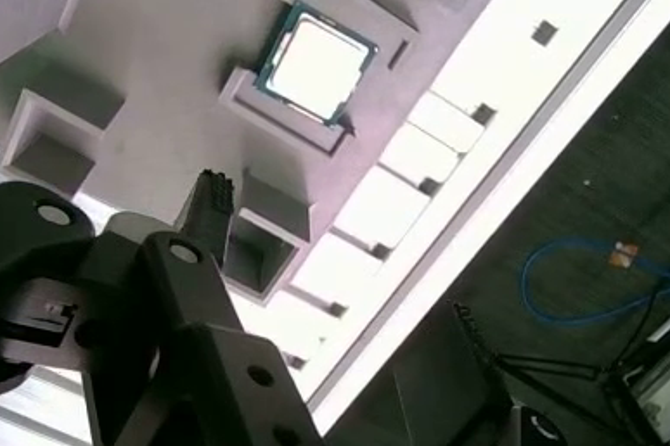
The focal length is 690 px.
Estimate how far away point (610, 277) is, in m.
1.31
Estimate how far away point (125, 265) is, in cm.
11.1
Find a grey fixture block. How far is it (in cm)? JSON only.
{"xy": [274, 230], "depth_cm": 28.4}
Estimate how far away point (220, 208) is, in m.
0.14
